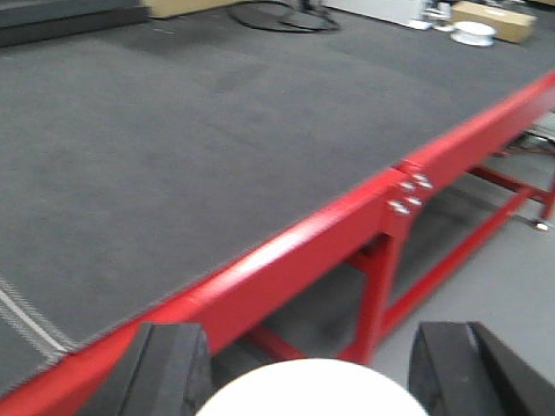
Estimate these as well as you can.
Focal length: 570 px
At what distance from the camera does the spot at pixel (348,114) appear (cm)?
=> approx. 109.2 cm
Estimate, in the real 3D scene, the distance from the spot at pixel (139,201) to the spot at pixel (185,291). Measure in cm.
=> approx. 20.8 cm
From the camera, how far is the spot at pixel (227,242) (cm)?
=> approx. 74.3 cm
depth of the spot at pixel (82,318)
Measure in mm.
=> approx. 615 mm
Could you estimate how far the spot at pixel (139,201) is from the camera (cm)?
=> approx. 81.5 cm
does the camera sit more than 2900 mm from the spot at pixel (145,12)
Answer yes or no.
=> no
